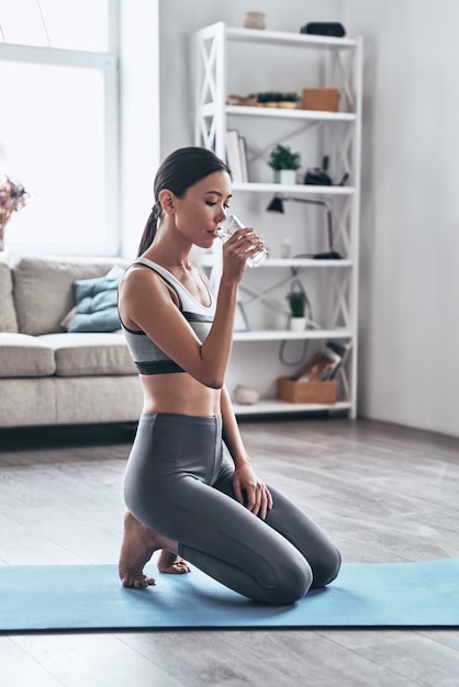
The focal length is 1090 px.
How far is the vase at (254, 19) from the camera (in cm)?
570.7
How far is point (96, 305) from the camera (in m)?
5.27
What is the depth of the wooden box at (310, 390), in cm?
584.0
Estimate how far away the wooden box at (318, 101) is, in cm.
581.6
